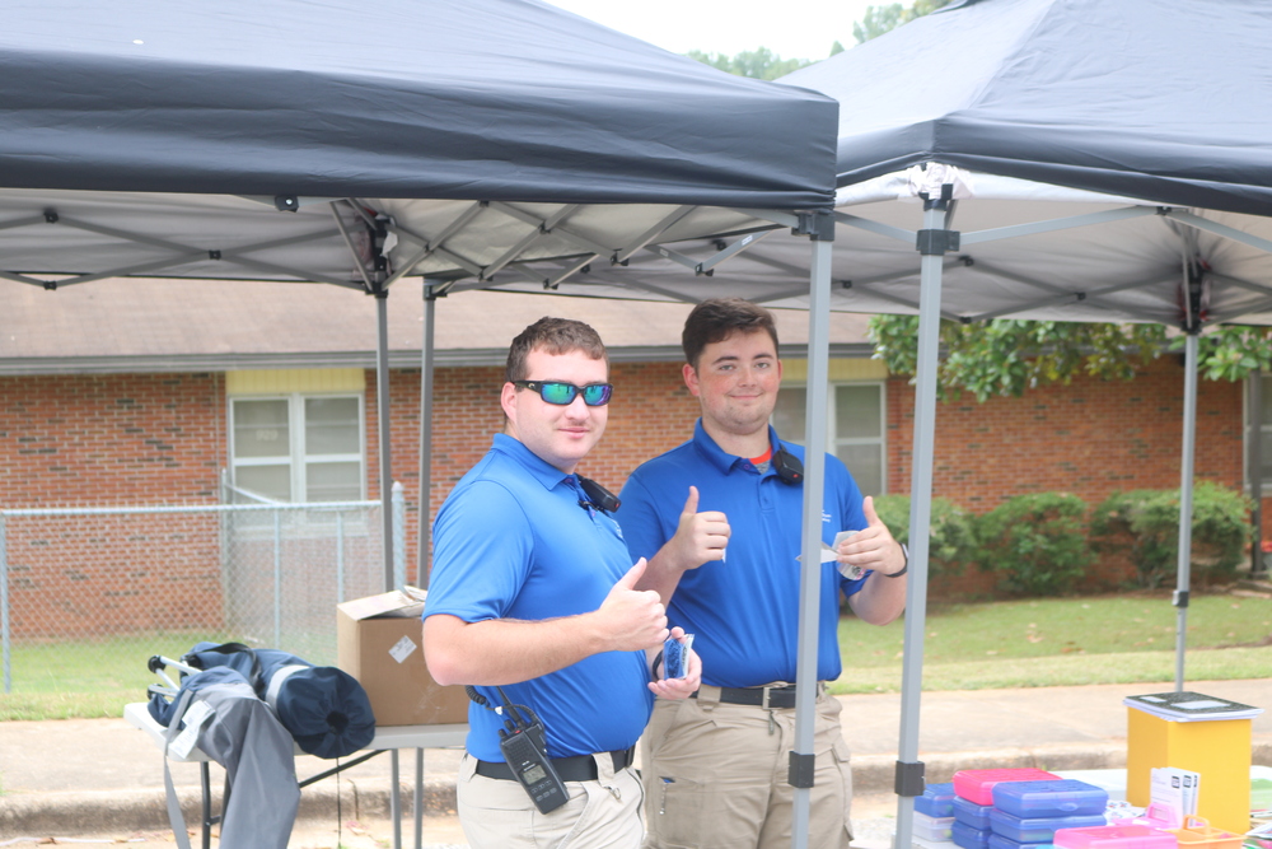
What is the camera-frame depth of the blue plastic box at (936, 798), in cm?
340.8
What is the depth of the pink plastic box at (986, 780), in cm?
332.4
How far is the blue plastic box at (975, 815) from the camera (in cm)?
325.9
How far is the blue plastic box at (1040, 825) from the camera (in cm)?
309.8
